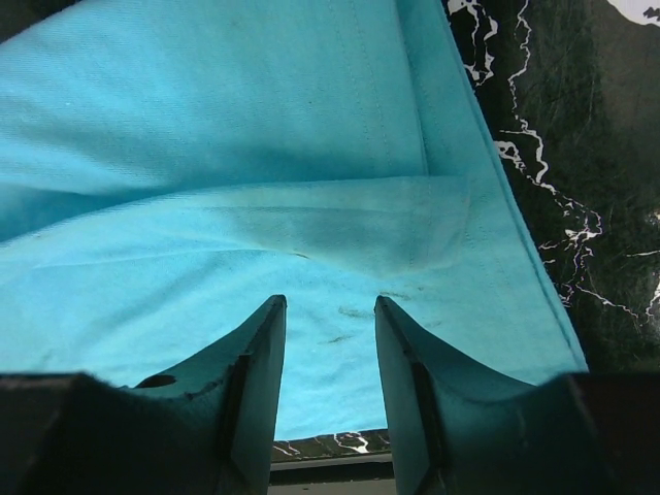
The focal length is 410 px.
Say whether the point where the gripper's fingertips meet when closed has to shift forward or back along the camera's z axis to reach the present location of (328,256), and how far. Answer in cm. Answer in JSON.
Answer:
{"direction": "forward", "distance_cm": 2.1}

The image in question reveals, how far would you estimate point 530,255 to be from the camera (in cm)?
16.8

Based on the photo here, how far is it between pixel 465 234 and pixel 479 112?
5.1 cm

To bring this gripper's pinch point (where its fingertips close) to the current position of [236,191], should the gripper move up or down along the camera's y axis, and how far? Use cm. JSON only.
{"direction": "up", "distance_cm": 4.3}

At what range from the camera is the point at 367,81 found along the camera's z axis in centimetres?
13.1

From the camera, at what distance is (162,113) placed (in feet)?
0.490

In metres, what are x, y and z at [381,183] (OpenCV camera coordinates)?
(0.017, -0.025, 0.148)

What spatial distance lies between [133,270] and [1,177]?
6.8cm

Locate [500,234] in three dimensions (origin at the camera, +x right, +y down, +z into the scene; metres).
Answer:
(0.068, -0.007, 0.164)

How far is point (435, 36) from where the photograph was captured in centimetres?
12.1

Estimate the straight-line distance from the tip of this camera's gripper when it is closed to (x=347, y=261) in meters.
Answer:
0.027

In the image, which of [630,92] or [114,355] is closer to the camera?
[630,92]

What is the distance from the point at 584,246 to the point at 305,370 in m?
0.163

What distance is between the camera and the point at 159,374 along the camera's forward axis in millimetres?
79

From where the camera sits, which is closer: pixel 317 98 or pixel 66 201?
pixel 317 98

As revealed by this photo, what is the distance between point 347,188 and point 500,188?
58 millimetres

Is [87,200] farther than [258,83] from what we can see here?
Yes

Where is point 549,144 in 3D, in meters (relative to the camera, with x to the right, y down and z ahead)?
(0.075, -0.037, 0.140)

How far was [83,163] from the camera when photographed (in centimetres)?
15.8

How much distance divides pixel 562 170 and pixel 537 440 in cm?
13.3

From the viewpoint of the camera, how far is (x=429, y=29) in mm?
121

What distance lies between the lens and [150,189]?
0.161m

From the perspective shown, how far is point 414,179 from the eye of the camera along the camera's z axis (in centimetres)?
14.6

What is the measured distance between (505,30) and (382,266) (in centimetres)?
9.3

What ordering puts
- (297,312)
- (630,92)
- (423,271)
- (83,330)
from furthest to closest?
(83,330)
(297,312)
(423,271)
(630,92)

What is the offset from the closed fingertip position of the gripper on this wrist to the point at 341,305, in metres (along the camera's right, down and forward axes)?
(0.006, 0.008, 0.055)

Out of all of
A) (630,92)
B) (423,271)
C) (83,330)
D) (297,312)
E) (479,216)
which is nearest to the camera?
(630,92)
